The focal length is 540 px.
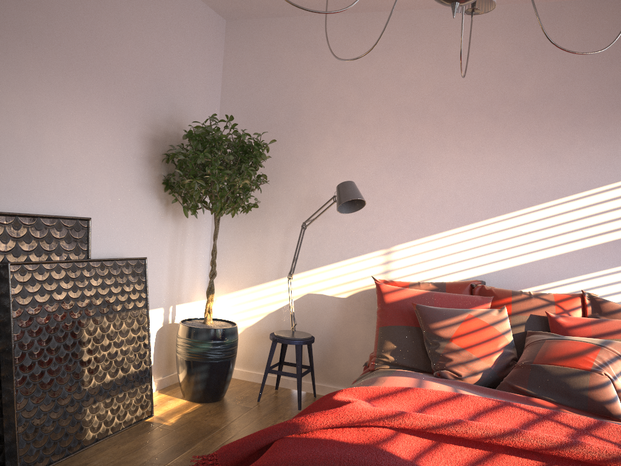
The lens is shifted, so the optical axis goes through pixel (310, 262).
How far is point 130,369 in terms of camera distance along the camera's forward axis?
327cm

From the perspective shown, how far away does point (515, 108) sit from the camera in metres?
3.66

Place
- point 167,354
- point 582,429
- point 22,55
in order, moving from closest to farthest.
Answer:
1. point 582,429
2. point 22,55
3. point 167,354

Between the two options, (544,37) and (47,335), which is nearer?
(47,335)

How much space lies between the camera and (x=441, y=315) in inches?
124

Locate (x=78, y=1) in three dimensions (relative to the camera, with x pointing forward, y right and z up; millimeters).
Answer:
(2923, -1263, 1420)

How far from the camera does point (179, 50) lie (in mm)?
3830

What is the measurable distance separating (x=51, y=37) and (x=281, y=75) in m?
1.85

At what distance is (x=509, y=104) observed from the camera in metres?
3.67

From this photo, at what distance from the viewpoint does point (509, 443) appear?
1.84 m

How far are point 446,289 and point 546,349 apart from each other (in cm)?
87

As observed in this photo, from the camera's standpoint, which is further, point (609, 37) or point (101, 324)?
point (609, 37)

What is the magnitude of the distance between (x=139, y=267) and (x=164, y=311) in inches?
26.9

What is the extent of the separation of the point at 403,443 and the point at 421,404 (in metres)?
0.36

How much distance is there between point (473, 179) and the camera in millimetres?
3766

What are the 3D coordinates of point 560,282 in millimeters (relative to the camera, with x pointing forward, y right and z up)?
(3603, 1674, -133)

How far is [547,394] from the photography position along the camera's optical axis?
8.71ft

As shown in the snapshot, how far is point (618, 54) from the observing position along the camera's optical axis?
3.45 metres

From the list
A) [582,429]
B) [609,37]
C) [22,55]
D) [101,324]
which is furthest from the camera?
[609,37]

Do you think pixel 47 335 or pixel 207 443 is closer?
pixel 47 335

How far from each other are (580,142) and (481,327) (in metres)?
1.47

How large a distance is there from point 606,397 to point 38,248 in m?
2.86

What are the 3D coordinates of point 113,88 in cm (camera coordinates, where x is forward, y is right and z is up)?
(324, -119, 105)
